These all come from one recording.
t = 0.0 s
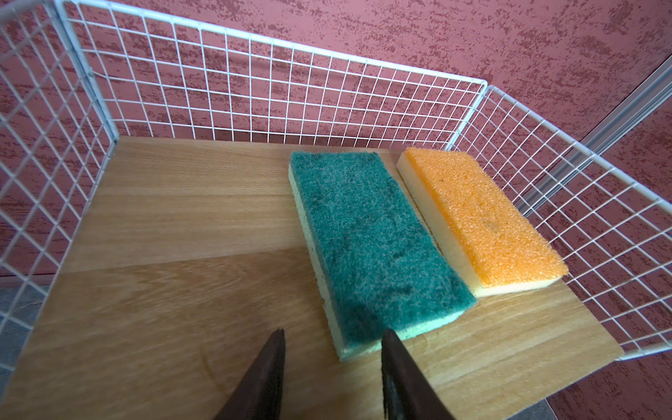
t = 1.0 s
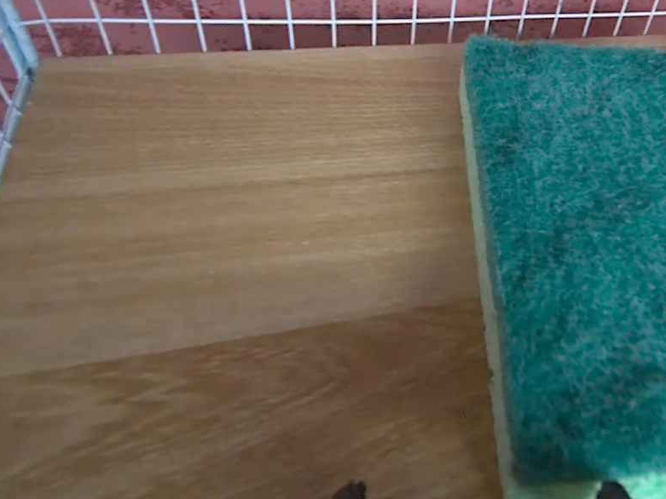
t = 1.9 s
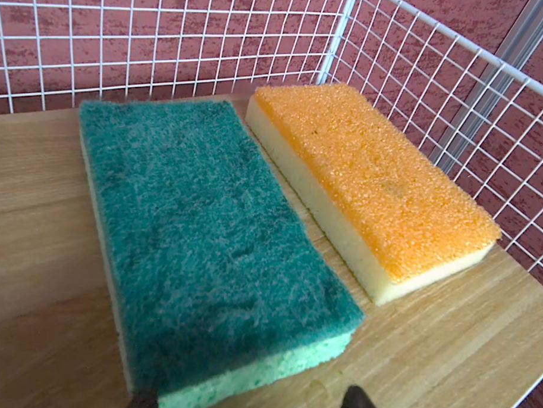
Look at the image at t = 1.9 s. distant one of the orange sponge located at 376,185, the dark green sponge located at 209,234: the orange sponge
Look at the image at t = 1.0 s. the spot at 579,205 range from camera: 120 mm
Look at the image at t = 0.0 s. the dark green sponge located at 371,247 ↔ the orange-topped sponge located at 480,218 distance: 91 mm
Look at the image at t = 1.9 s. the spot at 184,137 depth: 164 mm
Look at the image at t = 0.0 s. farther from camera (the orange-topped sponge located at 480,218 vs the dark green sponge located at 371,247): the orange-topped sponge
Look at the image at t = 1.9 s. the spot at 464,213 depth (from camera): 186 mm
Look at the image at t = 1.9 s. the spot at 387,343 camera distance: 151 mm
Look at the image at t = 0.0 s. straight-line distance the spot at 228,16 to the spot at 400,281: 283 mm
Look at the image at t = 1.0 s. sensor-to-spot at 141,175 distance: 158 mm
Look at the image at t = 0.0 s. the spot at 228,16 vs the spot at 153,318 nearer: the spot at 153,318
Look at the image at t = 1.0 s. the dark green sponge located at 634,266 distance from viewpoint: 109 mm
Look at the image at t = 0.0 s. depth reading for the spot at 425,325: 107 mm
